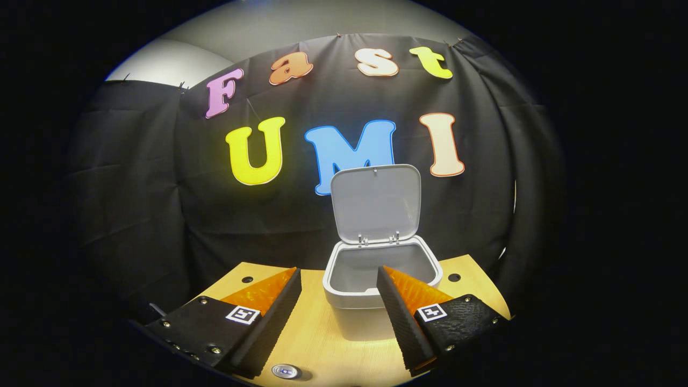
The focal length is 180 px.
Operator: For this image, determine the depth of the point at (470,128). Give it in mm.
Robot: 522 mm.
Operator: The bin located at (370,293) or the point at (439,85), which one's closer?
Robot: The bin located at (370,293).
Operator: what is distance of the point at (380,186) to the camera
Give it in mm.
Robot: 337 mm.
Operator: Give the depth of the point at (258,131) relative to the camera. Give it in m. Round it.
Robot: 0.55 m.
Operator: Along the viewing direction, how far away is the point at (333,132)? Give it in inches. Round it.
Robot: 22 in.
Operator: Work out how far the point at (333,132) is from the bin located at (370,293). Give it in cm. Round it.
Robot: 56 cm.
